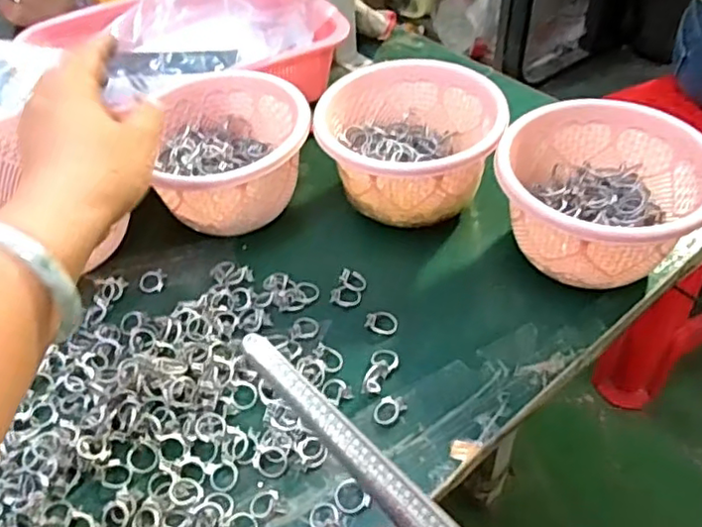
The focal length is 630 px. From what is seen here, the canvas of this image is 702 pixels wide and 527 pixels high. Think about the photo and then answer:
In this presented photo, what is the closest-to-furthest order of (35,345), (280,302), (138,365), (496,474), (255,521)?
(35,345) < (255,521) < (138,365) < (280,302) < (496,474)

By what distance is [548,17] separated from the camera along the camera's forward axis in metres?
1.91

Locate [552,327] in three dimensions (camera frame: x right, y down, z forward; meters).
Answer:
(0.144, 0.046, 0.448)

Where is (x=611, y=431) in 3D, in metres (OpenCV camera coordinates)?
(0.466, 0.301, 1.124)

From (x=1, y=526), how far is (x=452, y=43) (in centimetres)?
189.3

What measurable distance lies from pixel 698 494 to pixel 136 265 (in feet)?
3.21

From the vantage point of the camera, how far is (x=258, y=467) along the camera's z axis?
0.39 meters

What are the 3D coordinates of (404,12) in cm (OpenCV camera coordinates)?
(18.1, -85.6, 214.0)

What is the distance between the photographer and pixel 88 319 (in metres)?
0.47

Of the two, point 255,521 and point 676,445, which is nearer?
point 255,521

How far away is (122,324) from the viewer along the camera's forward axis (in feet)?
1.55

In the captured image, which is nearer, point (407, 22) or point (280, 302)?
point (280, 302)

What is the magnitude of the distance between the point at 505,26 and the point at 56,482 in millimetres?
1736

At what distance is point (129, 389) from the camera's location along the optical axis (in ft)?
1.39

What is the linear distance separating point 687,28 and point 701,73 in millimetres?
81

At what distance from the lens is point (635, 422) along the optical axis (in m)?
1.12

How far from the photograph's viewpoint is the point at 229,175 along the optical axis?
46.8 cm

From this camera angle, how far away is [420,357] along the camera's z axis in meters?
0.44

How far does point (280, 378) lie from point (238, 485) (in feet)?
0.46

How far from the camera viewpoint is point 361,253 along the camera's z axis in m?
0.51

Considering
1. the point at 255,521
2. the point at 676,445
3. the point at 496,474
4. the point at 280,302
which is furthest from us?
the point at 676,445

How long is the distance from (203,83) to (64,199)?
0.925 ft
